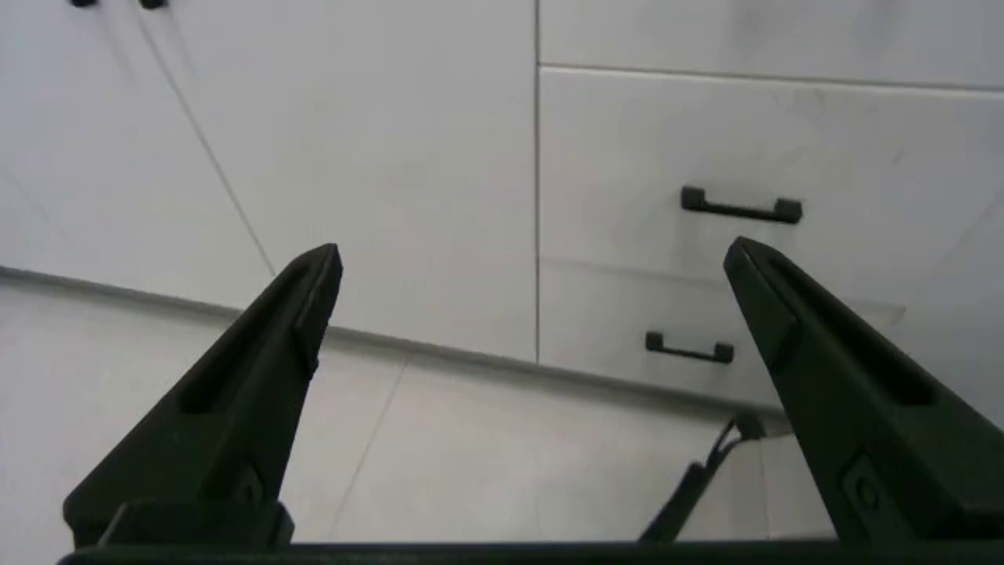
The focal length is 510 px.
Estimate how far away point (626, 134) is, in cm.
42.9
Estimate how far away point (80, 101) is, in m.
0.538
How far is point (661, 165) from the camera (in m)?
0.442
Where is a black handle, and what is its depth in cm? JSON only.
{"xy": [786, 212], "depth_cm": 43.6}
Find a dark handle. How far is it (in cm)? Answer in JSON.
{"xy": [723, 353], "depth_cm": 57.6}
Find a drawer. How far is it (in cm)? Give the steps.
Position in the image: (883, 154)
Endpoints: (540, 175), (988, 201)
Apparent size = √((988 - 540)² + (201 - 175)²) = 449 px
Real size ≈ 36.1 cm
Distance = focal length · real size / apparent size = 510 · 36.1 / 449 = 41.0 cm
